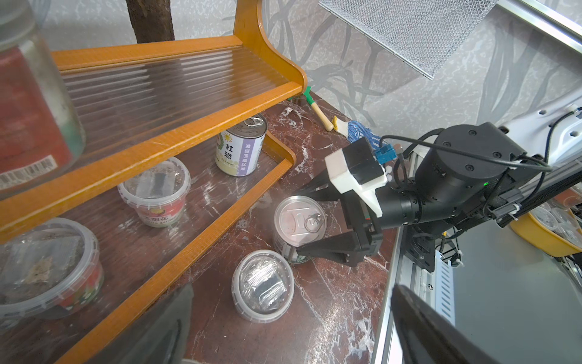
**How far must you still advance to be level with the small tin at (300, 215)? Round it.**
approximately 0.18 metres

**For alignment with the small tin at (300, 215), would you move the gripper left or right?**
right

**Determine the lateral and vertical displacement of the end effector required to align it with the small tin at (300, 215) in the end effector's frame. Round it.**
right 0.01 metres; down 0.09 metres

